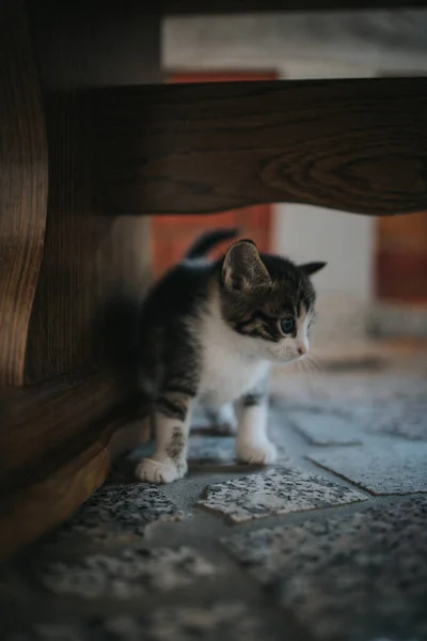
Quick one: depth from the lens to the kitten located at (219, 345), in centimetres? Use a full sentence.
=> From where the picture was taken, the kitten located at (219, 345) is about 70.1 cm away.
